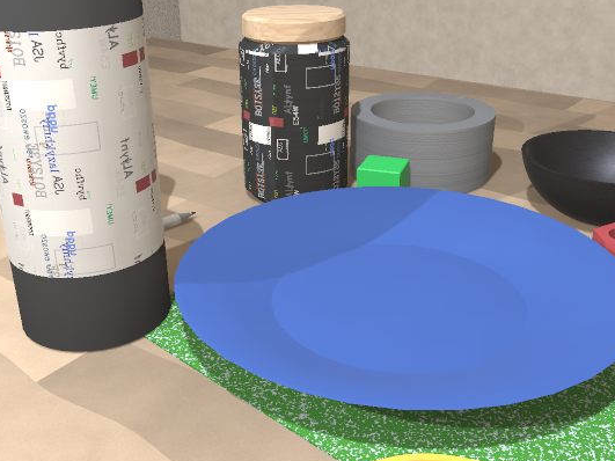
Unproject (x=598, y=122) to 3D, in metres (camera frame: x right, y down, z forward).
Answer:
(0.265, -0.099, 0.689)

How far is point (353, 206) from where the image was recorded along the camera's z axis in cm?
47.0

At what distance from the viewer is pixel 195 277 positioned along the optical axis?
38.0 centimetres

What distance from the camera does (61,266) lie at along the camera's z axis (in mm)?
334

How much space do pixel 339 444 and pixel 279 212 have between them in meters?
0.190

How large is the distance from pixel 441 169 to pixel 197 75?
1.451 ft

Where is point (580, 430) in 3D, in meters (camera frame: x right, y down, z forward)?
(0.109, 0.080, 0.303)

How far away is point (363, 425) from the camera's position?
0.305 m

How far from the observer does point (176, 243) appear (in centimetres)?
46.2

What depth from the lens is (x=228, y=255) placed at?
41.1 centimetres

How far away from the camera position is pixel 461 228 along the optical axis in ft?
1.481

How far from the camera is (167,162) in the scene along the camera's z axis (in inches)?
23.58
